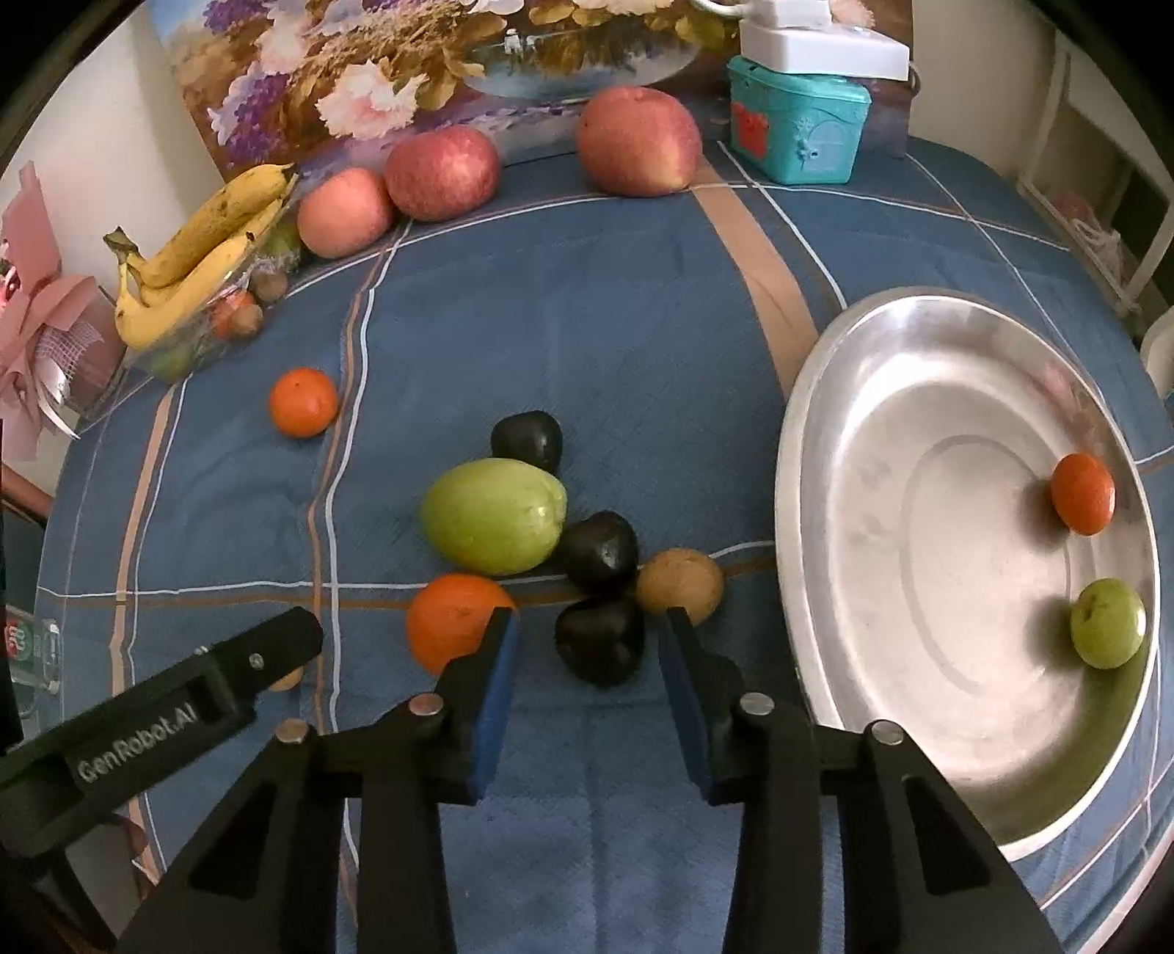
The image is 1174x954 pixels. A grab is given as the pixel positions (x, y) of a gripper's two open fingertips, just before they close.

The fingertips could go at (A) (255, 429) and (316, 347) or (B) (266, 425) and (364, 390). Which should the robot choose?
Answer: B

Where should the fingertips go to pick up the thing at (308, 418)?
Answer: [[277, 455], [346, 365]]

